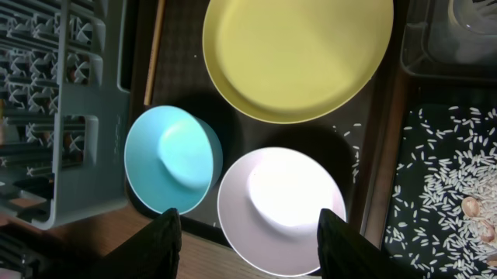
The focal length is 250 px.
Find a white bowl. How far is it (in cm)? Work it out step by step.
Location: (278, 188)
Endpoints: (249, 263), (307, 156)
Span in the image = sqrt((307 - 249)^2 + (263 - 156)^2) = 122 px
Actual span ≈ 12.0 cm
Depth = focal length * actual span / span in the image = 250 * 12.0 / 122 = 24.6 cm
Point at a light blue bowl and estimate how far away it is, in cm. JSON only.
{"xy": [173, 151], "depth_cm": 32.4}
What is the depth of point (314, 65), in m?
0.256
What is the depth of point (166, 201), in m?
0.301
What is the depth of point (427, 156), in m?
0.224
